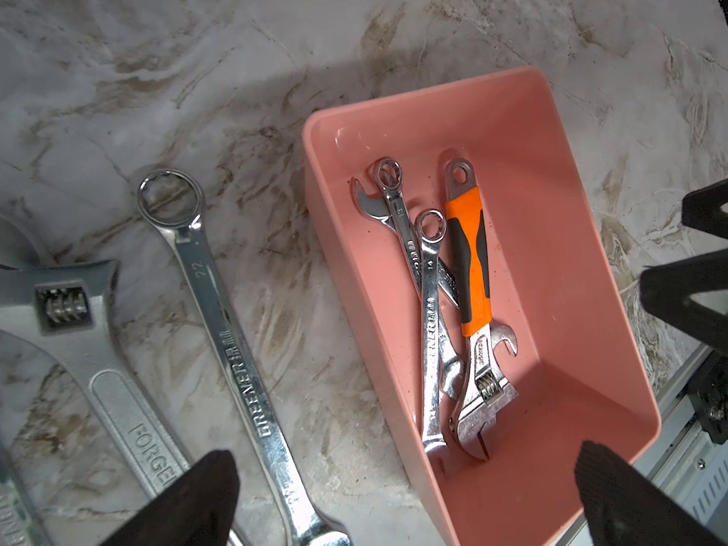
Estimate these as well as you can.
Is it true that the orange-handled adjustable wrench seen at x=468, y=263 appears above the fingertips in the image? yes
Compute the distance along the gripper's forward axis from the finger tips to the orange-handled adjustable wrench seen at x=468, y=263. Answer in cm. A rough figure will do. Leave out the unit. 16
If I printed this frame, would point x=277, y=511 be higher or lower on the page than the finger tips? lower
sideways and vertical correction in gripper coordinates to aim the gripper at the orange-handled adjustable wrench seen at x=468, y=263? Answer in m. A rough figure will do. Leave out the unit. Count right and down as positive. [+0.04, +0.03]
